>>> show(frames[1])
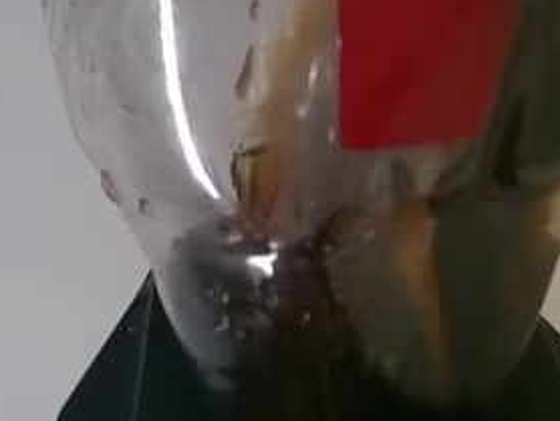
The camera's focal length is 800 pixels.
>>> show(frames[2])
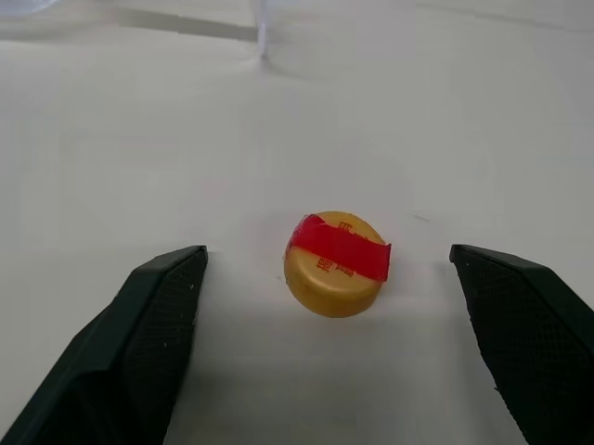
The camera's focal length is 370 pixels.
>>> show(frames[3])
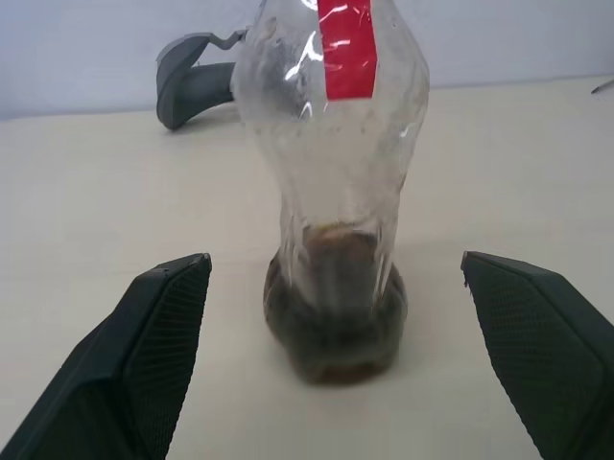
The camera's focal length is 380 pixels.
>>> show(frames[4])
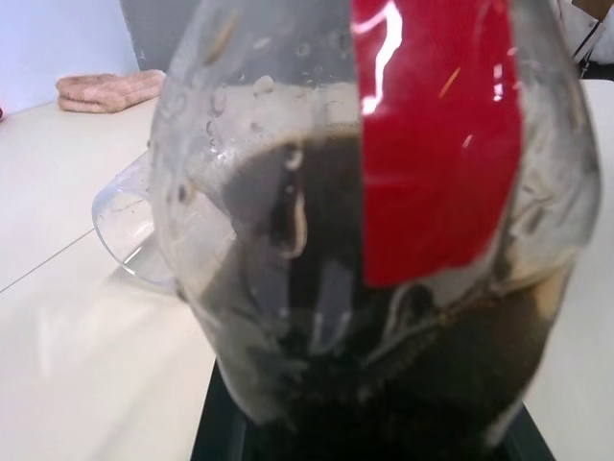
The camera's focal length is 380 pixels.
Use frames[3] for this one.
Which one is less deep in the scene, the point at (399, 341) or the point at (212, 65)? The point at (399, 341).
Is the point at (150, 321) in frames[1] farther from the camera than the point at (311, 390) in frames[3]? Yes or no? No.
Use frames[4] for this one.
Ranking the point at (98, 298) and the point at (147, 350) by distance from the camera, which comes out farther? The point at (98, 298).
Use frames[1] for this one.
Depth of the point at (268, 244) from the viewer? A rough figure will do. 6 cm.
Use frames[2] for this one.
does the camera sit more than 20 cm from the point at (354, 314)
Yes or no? No.
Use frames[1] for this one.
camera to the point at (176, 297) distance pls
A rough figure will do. 7 cm.
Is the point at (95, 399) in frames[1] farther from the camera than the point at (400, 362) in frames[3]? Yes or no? No.
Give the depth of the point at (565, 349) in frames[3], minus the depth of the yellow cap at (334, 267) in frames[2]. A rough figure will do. -3 cm.
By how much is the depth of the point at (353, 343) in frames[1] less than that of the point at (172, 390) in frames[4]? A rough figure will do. 10 cm.
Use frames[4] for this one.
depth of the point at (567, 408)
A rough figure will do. 15 cm.
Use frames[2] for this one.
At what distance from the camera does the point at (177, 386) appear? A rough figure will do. 8 cm.
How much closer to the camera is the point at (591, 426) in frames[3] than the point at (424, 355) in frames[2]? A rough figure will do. 4 cm.
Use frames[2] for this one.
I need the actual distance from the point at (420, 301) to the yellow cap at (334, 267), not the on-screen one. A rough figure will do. 3 cm.
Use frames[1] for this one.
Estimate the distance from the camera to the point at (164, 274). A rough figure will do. 7 cm.
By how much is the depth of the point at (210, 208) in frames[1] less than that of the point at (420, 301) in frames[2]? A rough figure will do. 4 cm.
